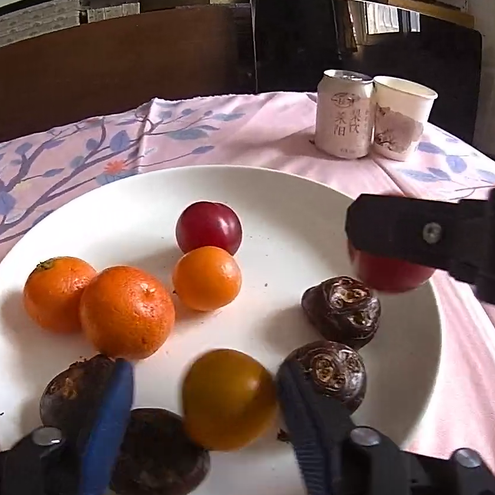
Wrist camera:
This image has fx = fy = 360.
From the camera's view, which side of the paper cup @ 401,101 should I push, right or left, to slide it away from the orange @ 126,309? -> left
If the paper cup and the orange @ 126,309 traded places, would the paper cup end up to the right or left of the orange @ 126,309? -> left
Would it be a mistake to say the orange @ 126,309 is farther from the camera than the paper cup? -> yes
